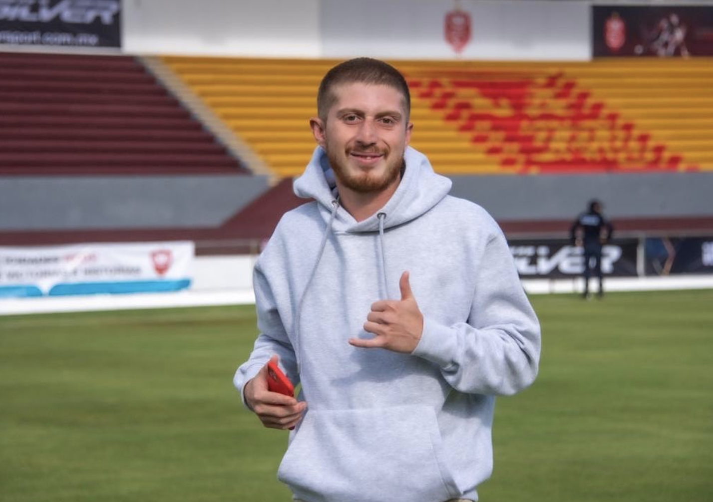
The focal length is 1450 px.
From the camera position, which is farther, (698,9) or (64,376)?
(698,9)

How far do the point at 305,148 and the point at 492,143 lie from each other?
521 centimetres

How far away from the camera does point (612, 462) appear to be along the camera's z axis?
32.5 feet

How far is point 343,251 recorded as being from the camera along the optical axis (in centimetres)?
392

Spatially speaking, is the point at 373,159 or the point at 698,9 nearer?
the point at 373,159

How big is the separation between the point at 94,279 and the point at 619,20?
19644 mm

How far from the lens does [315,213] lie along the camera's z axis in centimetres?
406

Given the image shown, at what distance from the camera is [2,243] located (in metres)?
29.5

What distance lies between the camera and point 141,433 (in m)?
11.4

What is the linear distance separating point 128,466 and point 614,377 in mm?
6292

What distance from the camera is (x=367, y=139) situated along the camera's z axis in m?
3.79

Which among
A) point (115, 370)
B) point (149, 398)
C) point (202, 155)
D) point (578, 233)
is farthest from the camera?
point (202, 155)

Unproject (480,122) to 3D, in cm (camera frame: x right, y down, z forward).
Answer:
(327, -338, 3806)

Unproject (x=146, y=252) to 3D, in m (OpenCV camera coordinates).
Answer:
(-4.10, 0.03, 28.17)

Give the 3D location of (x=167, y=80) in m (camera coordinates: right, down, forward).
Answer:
(-4.70, -4.25, 35.97)

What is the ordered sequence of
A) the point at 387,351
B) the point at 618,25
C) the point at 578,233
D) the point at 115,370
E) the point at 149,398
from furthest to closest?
the point at 618,25, the point at 578,233, the point at 115,370, the point at 149,398, the point at 387,351

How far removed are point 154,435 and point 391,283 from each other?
7.79m

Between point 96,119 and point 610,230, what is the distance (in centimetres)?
1231

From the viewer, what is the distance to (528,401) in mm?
12969

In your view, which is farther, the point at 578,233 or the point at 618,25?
the point at 618,25

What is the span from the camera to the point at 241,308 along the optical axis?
25.3 meters

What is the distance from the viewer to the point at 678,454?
33.3ft

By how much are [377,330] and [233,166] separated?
31052mm
